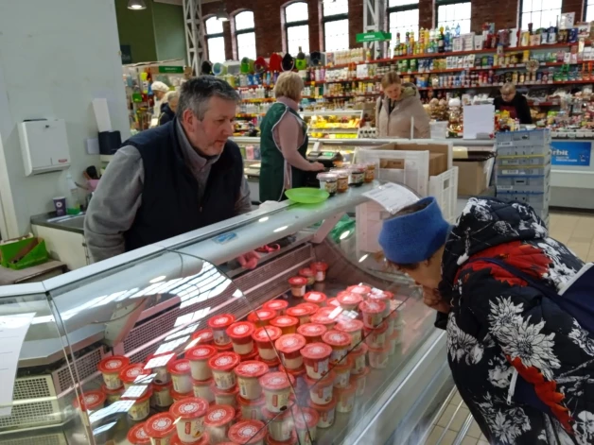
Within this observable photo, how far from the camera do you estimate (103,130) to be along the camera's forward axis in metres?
4.09

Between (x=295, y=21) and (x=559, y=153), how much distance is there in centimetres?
1007

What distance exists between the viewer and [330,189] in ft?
7.62

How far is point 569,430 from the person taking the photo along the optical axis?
1.18 meters

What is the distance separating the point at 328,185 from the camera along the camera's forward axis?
7.59 ft

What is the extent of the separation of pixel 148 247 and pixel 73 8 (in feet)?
10.3

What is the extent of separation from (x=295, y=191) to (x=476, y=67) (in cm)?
870

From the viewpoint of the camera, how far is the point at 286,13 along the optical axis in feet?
50.0

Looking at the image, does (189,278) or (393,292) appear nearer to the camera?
(189,278)

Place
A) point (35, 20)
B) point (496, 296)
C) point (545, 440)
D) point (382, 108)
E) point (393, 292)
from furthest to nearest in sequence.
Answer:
point (382, 108), point (35, 20), point (393, 292), point (545, 440), point (496, 296)

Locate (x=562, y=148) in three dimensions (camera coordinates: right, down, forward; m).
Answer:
(3.94, -1.10, 7.33)

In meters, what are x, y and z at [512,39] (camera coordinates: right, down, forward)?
(4.02, -3.42, 9.20)

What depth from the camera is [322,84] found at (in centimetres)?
1135

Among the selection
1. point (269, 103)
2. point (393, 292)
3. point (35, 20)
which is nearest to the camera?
point (393, 292)

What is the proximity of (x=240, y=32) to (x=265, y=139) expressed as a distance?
13.5 meters

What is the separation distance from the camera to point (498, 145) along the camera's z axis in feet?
13.2

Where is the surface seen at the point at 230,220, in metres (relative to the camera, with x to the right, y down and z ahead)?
(-0.25, -0.01, 1.87)

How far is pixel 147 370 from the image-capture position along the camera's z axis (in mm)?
1487

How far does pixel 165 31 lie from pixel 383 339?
53.7 feet

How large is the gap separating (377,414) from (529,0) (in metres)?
12.7

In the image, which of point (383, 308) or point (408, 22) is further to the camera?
point (408, 22)

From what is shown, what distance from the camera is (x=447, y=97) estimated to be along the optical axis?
33.5ft
